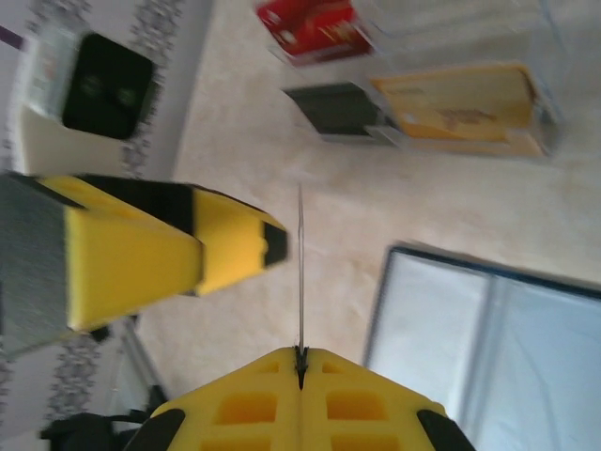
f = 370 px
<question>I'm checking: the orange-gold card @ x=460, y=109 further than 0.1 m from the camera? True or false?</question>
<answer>true</answer>
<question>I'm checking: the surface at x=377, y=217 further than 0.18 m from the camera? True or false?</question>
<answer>true</answer>
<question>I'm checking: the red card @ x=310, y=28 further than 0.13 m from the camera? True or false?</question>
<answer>true</answer>
